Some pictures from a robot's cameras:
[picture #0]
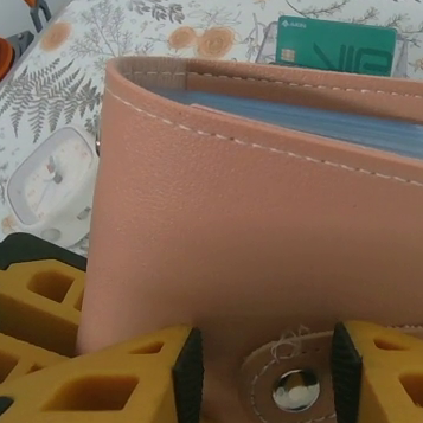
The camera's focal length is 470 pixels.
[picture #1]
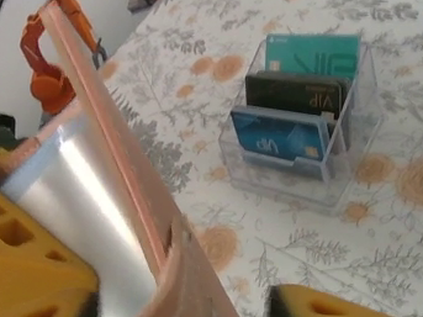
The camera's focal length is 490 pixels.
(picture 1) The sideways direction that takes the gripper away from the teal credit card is left.
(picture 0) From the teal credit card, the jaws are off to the left as seen in the photo.
